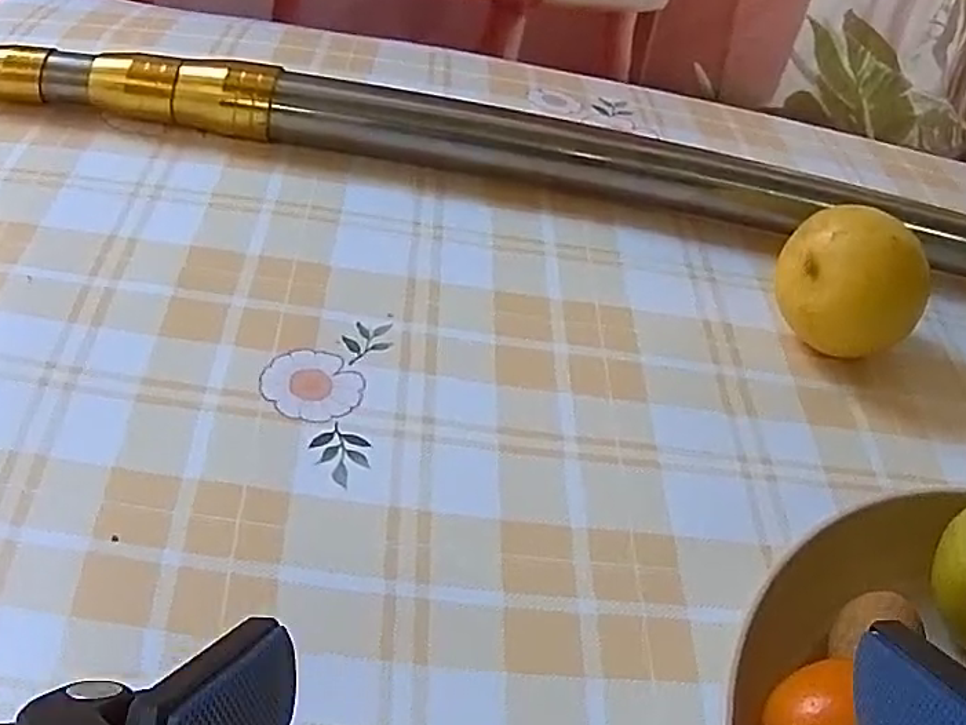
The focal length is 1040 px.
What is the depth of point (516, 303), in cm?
35.5
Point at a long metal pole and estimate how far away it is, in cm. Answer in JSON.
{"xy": [255, 102], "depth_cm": 38.1}
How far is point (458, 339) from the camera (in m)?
0.331
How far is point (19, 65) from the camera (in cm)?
36.8
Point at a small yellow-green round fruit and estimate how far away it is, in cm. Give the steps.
Pixel: (852, 283)
Opposite edges: (853, 206), (853, 357)
Size in pixels = 357 - 206 = 151 px
Actual size ~ 5.3 cm
Depth = focal length * actual size / size in pixels = 1040 * 5.3 / 151 = 36.5 cm
